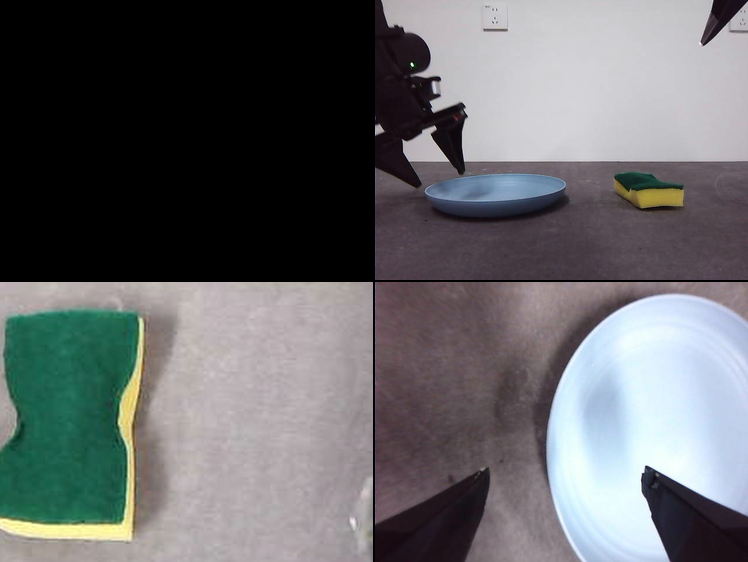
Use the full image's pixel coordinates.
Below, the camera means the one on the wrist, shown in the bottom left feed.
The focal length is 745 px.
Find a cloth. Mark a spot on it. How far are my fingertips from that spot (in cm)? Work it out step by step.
Where the fingertips would meet: pixel (110, 500), depth ≈ 13.4 cm
Cloth: pixel (62, 423), depth ≈ 33.4 cm
Forward = object depth - fingertip depth = 33.4 - 13.4 = 20.0 cm
Right of the fingertips ≈ -2.2 cm
Down from the fingertips ≈ 0.4 cm
Total distance = sqrt(forward^2 + right^2 + down^2) = sqrt(20.0^2 + (-2.2)^2 + 0.4^2) = 20.1 cm
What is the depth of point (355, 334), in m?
0.347
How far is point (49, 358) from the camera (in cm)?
34.7
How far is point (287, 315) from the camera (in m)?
0.360
